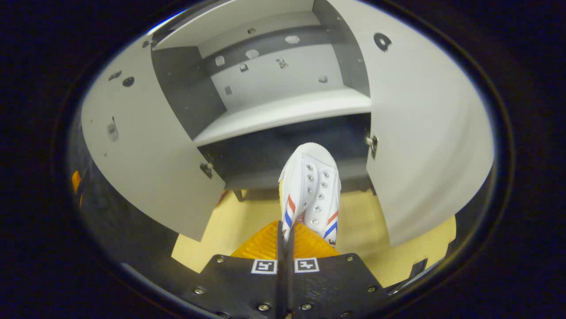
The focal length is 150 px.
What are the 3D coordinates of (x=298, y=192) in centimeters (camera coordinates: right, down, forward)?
(1.3, 3.1, 12.5)

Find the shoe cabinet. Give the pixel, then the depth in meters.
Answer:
(283, 115), 0.292 meters

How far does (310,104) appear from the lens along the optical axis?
301 mm

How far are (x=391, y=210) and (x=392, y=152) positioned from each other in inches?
5.46

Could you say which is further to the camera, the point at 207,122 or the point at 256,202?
the point at 256,202

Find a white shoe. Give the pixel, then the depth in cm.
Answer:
(311, 190), 13.2 cm

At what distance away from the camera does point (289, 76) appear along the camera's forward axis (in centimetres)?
42.6

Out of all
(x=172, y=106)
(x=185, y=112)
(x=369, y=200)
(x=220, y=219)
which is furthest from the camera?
(x=220, y=219)

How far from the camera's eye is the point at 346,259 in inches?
2.37

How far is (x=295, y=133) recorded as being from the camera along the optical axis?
0.464 metres

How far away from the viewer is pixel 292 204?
0.406 feet

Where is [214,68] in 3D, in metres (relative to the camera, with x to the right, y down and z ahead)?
(-0.279, -0.429, 0.396)

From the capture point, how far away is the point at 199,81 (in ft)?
1.217

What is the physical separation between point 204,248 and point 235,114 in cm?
57.1

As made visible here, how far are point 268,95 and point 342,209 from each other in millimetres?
530

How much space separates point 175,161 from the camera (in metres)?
0.281

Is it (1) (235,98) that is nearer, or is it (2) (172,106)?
(2) (172,106)

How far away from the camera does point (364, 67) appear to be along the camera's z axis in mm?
204

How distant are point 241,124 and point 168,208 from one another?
0.959 ft
